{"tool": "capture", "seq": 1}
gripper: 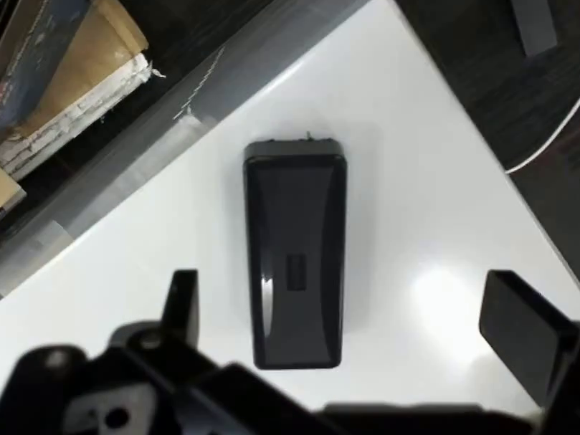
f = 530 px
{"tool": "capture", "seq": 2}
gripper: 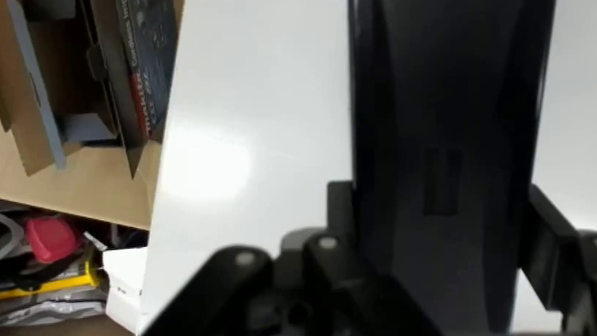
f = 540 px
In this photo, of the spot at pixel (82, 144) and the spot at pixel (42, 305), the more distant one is the spot at pixel (42, 305).
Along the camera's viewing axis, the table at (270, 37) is 24.7 centimeters out.
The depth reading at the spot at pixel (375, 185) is 14.6 centimeters.
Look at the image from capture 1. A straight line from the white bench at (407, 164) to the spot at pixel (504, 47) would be 101.0 centimeters long.
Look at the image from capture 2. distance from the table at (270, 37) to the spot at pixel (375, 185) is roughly 12.4 centimeters
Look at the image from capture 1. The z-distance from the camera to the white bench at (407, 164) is 27.6 centimeters.
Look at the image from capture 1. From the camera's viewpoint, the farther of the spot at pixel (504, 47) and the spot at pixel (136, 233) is the spot at pixel (504, 47).
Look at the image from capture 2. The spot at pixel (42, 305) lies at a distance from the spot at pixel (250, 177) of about 108.3 centimeters.
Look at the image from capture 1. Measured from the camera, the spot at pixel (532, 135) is 122.8 centimeters away.
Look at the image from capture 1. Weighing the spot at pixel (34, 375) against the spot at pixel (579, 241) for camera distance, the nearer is the spot at pixel (34, 375).
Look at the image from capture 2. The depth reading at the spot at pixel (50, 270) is 119.2 centimeters.
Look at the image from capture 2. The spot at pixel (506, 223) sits 14.7 centimeters from the camera.
